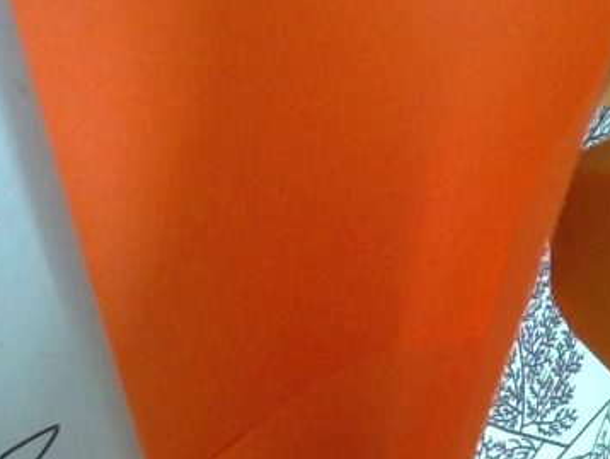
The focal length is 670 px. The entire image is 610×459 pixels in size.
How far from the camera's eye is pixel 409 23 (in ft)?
0.24

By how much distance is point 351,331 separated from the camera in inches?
3.16

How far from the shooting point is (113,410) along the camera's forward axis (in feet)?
0.23

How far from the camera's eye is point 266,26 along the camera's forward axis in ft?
0.23

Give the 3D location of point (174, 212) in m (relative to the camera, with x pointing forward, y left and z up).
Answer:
(0.071, 0.013, 0.002)

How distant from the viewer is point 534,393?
0.11 m

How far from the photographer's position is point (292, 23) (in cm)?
7.2

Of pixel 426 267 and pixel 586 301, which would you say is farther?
pixel 426 267

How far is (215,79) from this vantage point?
7.0cm

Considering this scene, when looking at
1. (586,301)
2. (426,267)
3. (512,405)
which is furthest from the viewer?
(512,405)

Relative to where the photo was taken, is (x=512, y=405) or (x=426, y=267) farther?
(x=512, y=405)

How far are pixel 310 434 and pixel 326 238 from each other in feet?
0.08

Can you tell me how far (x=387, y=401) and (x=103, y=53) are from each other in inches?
1.97

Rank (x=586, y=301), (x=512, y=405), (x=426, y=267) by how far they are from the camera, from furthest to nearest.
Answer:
1. (x=512, y=405)
2. (x=426, y=267)
3. (x=586, y=301)

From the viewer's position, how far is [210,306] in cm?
7.4

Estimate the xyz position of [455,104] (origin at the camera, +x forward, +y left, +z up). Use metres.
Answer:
(0.076, -0.017, 0.014)

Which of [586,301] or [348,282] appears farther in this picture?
[348,282]

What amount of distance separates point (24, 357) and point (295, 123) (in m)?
0.04

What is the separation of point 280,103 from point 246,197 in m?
0.01

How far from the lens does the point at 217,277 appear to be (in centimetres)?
7.4

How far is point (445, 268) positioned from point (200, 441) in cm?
3.4

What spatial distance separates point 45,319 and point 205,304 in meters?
0.02

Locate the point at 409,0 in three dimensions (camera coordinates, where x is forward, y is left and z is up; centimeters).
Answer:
(7.4, -1.1, 2.4)
